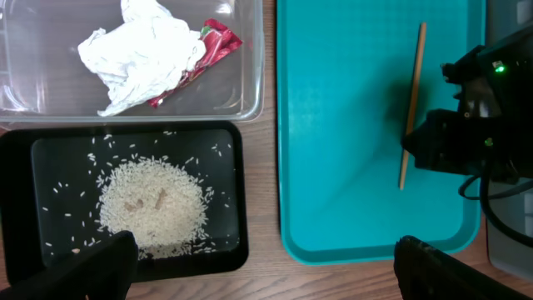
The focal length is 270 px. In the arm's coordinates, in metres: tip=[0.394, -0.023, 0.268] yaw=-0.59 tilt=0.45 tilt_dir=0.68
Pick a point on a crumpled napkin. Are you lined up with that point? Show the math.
Crumpled napkin: at (141, 50)
Where the gripper would land: (237, 169)
Offset right in the picture ≈ -0.111 m
Offset up in the picture ≈ 0.139 m
Picture right, in the arm's axes = (cos(yaw), sin(yaw)) = (cos(-0.59), sin(-0.59)) = (0.831, -0.556)
Picture up, in the arm's axes = (-sin(yaw), cos(yaw)) = (0.556, 0.831)
Move = offset right × picture right + offset up × picture up = -0.111 × (0.831, -0.556) + 0.139 × (0.556, 0.831) = (-0.015, 0.177) m
Target = tip + move = (0.394, -0.023) + (-0.015, 0.177) = (0.379, 0.154) m
Length of the move = √((-0.015)² + 0.177²) = 0.178 m
Lined up (within 0.02 m)? 0.178 ≥ 0.02, so no
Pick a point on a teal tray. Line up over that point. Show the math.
Teal tray: at (349, 167)
Where the gripper would land: (237, 169)
Offset right in the picture ≈ 0.158 m
Offset up in the picture ≈ 0.003 m
Picture right, in the arm's axes = (cos(yaw), sin(yaw)) = (cos(-0.59), sin(-0.59)) = (0.831, -0.556)
Picture up, in the arm's axes = (-sin(yaw), cos(yaw)) = (0.556, 0.831)
Move = offset right × picture right + offset up × picture up = 0.158 × (0.831, -0.556) + 0.003 × (0.556, 0.831) = (0.133, -0.085) m
Target = tip + move = (0.394, -0.023) + (0.133, -0.085) = (0.527, -0.108) m
Length of the move = √(0.133² + (-0.085)²) = 0.158 m
Lined up before moving (within 0.02 m)? 0.158 ≥ 0.02, so no
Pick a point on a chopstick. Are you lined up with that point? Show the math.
Chopstick: at (414, 90)
Where the gripper would land: (237, 169)
Offset right in the picture ≈ 0.253 m
Offset up in the picture ≈ 0.115 m
Picture right, in the arm's axes = (cos(yaw), sin(yaw)) = (cos(-0.59), sin(-0.59)) = (0.831, -0.556)
Picture up, in the arm's axes = (-sin(yaw), cos(yaw)) = (0.556, 0.831)
Move = offset right × picture right + offset up × picture up = 0.253 × (0.831, -0.556) + 0.115 × (0.556, 0.831) = (0.274, -0.045) m
Target = tip + move = (0.394, -0.023) + (0.274, -0.045) = (0.668, -0.068) m
Length of the move = √(0.274² + (-0.045)²) = 0.278 m
Lined up (within 0.02 m)? 0.278 ≥ 0.02, so no
